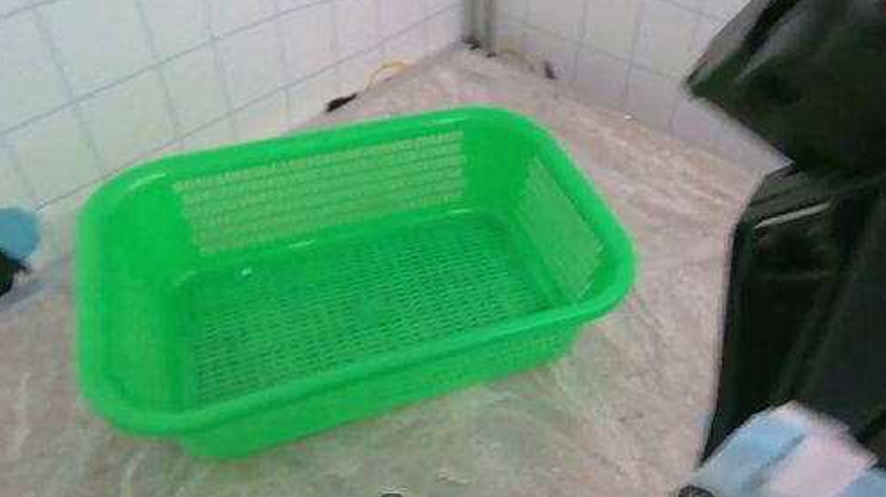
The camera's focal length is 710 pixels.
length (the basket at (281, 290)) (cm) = 37
